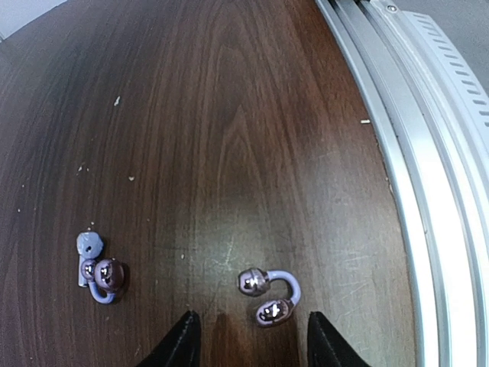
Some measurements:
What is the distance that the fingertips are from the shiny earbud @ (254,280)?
Approx. 0.023 m

